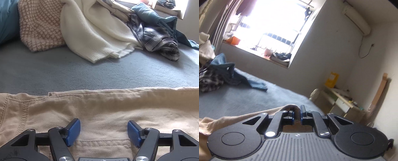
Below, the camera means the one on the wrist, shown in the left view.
### what is distance of the grey-blue bed cover located at (x=51, y=72) to the camera
Around 26.3 cm.

### The small metal rivet located at (x=50, y=94) is how far from the camera?
Around 18.0 cm.

### How far back from the lens is the point at (x=35, y=25)?
Around 37.0 cm.

### Roughly how far is the beige trousers located at (x=103, y=110) from the grey-blue bed cover located at (x=51, y=72) in the actual scene?
Around 15.0 cm.

### depth from camera for the beige trousers located at (x=103, y=110)
Around 17.6 cm.

### The point at (x=142, y=65) or the point at (x=26, y=75): which one is nearer the camera?
The point at (x=26, y=75).

### So how far away from us is the point at (x=67, y=159) in this picture?
Around 6.1 cm.

### Which has the larger depth value, the point at (x=191, y=37) or the point at (x=105, y=53)?
The point at (x=191, y=37).

